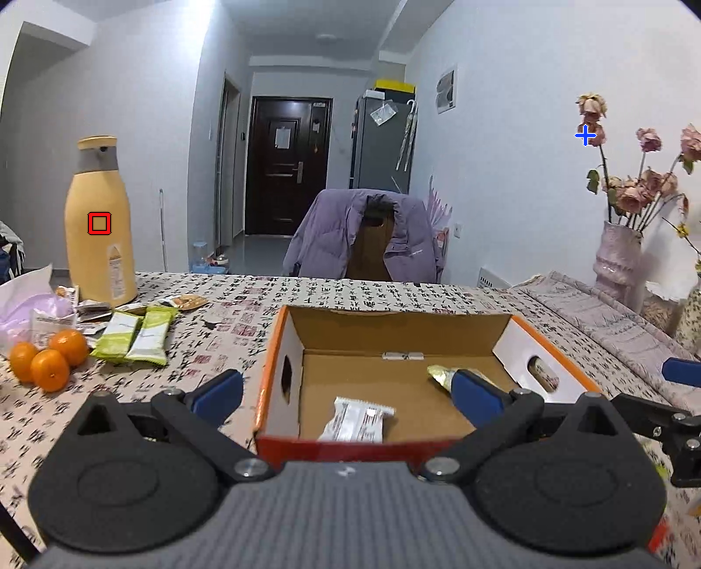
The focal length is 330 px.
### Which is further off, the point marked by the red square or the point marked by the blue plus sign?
Between the point marked by the red square and the point marked by the blue plus sign, the one lying at greater depth is the point marked by the blue plus sign.

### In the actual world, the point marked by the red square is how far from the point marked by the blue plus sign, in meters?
The estimated distance from the point marked by the blue plus sign to the point marked by the red square is 1.0 metres.

